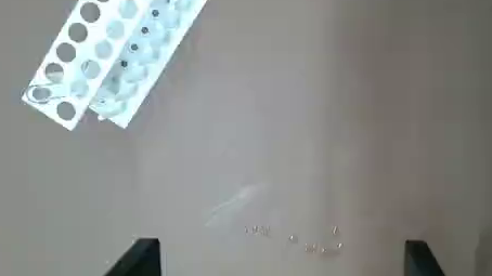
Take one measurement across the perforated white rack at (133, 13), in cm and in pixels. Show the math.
Real size ≈ 13.8 cm
Opposite edges: (68, 18), (158, 75)
Apparent size = √((158 - 68)² + (75 - 18)²) = 107 px
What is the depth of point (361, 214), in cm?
62.8
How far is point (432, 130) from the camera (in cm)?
60.7
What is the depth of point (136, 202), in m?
0.621
